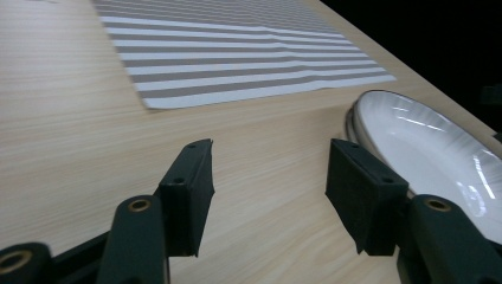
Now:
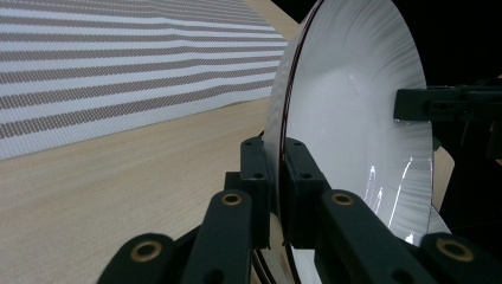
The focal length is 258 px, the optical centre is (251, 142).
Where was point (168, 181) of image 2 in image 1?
[288, 131]
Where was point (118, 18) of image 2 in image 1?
[236, 27]
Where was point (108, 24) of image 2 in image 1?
[230, 30]
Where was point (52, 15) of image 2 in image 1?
[199, 25]
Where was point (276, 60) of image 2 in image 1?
[350, 61]
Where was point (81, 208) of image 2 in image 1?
[242, 137]
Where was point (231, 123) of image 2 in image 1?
[322, 102]
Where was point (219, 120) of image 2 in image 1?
[314, 98]
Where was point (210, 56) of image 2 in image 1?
[300, 54]
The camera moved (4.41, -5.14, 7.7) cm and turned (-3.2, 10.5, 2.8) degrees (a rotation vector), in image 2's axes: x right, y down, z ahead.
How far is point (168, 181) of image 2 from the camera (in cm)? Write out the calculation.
Match in image 1: (288, 131)
Lens distortion: small
With the camera's turn undone = (288, 131) rotated by (3.2, -10.5, -2.8) degrees = (240, 116)
Disparity in x = 240 - 168 = 72 px
Pixels from centre = 240 - 251 = -11 px
Depth = (focal length * move right - pixels from centre * move ahead) / disparity = (258 * 4.41 - (-11) * 7.7) / 72 = (1137.78 - (-84.7)) / 72 = 1222.48 / 72 = 17.0 cm
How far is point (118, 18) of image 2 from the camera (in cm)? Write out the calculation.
Match in image 1: (236, 27)
Lens distortion: small
With the camera's turn undone = (236, 27) rotated by (3.2, -10.5, -2.8) degrees = (180, 7)
Disparity in x = 180 - 118 = 62 px
Pixels from centre = 180 - 251 = -71 px
Depth = (focal length * move right - pixels from centre * move ahead) / disparity = (258 * 4.41 - (-71) * 7.7) / 62 = (1137.78 - (-546.7)) / 62 = 1684.48 / 62 = 27.2 cm
